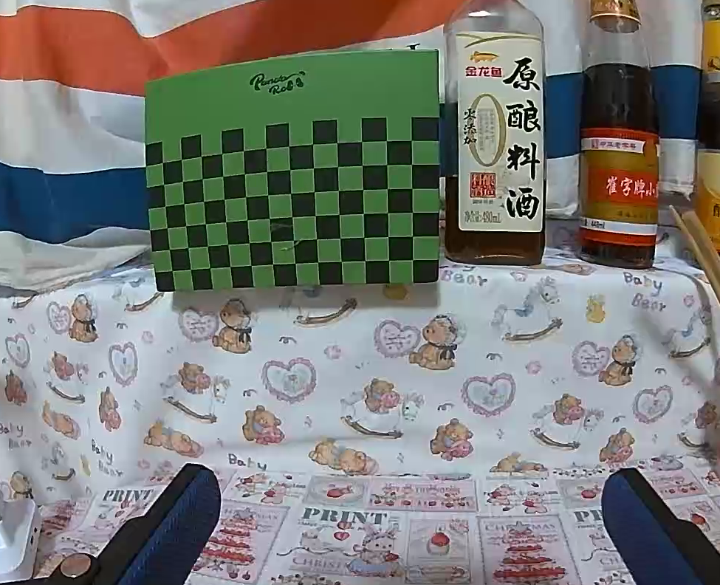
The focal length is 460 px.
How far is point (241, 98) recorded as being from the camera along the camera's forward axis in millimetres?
232

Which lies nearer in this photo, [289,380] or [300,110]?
[300,110]

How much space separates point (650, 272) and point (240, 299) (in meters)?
0.28

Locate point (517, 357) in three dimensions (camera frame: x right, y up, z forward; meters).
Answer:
(0.102, -0.042, 0.280)

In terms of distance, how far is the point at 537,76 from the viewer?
264mm

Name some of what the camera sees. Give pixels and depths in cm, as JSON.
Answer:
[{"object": "cooking wine bottle", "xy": [495, 118], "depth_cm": 27.3}, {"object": "green checkered box", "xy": [292, 177], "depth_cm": 24.2}, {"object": "red-capped bottle", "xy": [621, 125], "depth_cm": 26.7}]

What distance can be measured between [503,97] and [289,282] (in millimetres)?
181

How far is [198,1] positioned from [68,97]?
122mm

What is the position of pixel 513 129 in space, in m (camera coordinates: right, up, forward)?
(0.098, 0.109, 0.274)

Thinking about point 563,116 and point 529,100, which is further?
point 563,116

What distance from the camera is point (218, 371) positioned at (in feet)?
0.97

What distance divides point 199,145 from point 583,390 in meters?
0.29

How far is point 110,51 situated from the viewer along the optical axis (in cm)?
27.9

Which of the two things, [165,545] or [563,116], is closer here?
[165,545]

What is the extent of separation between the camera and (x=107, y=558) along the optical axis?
66 mm

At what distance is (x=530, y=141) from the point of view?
27.4 cm

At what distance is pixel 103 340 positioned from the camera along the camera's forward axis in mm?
302

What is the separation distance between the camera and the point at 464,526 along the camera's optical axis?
24.3cm
